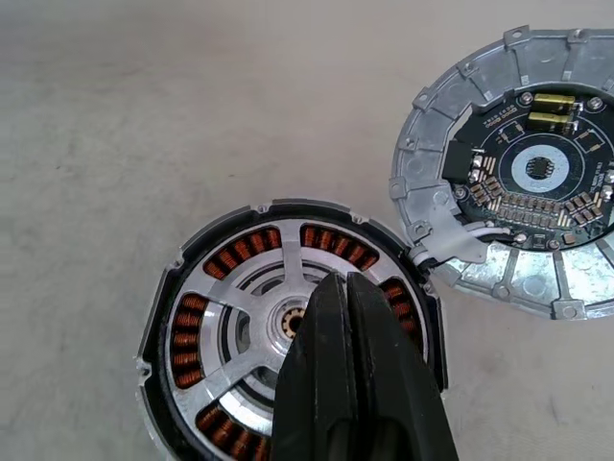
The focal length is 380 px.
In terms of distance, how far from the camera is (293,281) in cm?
10.5

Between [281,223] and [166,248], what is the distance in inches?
2.41

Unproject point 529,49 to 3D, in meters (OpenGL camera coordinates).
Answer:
(0.071, 0.056, -0.120)

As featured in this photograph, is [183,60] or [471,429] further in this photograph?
[183,60]

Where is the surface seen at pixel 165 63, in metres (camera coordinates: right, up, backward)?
(-0.077, 0.088, -0.207)

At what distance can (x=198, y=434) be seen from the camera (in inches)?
3.53

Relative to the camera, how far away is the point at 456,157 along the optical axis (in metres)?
0.126

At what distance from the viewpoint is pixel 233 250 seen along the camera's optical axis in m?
0.111

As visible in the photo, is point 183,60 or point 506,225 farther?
point 183,60

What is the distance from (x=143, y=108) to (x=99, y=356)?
12.0 centimetres

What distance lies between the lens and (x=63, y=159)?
6.54 inches

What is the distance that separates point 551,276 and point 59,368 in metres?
0.158

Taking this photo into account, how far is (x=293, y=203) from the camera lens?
0.387ft

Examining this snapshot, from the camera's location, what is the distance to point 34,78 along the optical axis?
0.194 meters

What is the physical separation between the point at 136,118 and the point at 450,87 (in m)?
0.143

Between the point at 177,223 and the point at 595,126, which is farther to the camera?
the point at 177,223

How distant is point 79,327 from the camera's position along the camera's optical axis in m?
0.132

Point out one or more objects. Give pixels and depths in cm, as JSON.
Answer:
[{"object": "flat dark-grey spoked rotor", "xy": [287, 326], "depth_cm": 10.1}]
